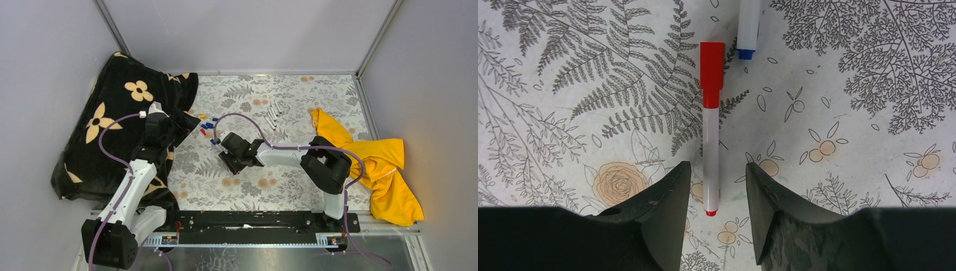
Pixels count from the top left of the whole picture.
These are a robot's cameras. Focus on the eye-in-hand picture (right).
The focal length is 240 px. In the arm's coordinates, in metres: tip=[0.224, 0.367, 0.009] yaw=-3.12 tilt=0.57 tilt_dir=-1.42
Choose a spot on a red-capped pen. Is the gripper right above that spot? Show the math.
Red-capped pen: at (711, 131)
Where the gripper would land: (718, 168)
Gap right in the picture ≈ -0.003 m
Gap up in the picture ≈ 0.024 m
Picture right, in the arm's axes = (cos(yaw), sin(yaw)) = (cos(-3.12), sin(-3.12)) = (-1.000, -0.022)
Picture up, in the arm's axes = (-sin(yaw), cos(yaw)) = (0.022, -1.000)
Move = gap right × picture right + gap up × picture up = -0.003 × (-1.000, -0.022) + 0.024 × (0.022, -1.000) = (0.004, -0.024) m
Goal = tip + move = (0.224, 0.367) + (0.004, -0.024) = (0.228, 0.343) m
Length of the move = √(0.004² + (-0.024)²) = 0.024 m
Lined up (within 0.02 m)? 0.024 ≥ 0.02, so no
